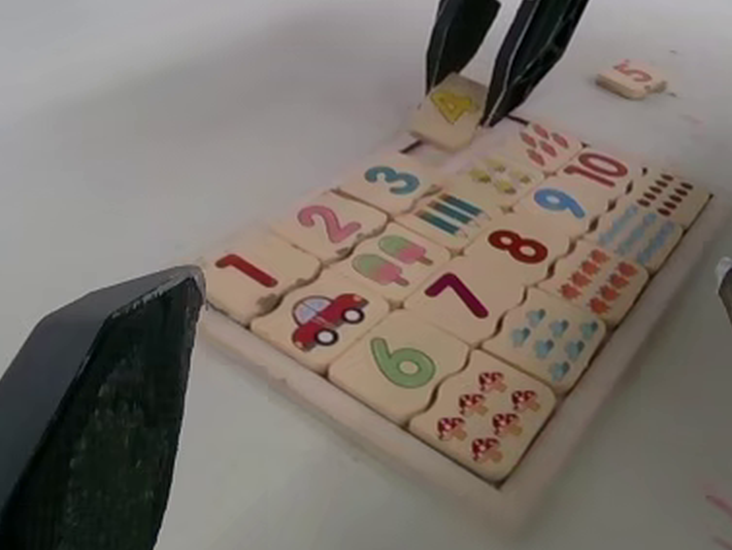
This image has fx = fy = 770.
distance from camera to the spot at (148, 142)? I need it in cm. roughly 30.0cm
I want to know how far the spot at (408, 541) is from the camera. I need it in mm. roughly 179mm
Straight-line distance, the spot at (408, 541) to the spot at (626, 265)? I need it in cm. roughly 13.2cm
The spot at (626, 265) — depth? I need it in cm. roughly 26.2cm
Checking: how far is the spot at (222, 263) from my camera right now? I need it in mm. roughly 241mm
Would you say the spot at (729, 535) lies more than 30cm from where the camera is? no
